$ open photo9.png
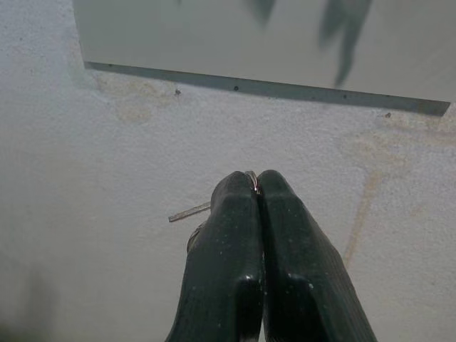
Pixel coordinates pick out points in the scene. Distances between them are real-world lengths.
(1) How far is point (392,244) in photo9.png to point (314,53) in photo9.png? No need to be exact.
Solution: 18 centimetres
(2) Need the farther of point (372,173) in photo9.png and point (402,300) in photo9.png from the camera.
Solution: Point (402,300) in photo9.png
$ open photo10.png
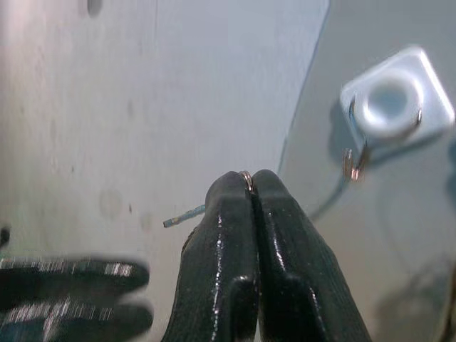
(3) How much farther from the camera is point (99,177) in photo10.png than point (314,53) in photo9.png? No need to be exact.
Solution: 22 centimetres
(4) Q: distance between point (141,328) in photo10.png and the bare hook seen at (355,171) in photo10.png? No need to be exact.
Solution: 13 centimetres
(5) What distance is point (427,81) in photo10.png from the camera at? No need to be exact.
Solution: 13 centimetres
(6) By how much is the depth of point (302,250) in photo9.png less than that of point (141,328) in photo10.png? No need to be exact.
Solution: 7 centimetres
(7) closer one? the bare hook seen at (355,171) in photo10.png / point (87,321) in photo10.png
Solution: Point (87,321) in photo10.png
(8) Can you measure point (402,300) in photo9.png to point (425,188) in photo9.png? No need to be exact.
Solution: 13 centimetres
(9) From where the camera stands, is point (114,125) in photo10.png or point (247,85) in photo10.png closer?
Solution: Point (247,85) in photo10.png
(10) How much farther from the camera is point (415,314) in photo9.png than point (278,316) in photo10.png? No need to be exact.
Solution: 22 centimetres
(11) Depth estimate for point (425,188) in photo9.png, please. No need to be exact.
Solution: 22 centimetres
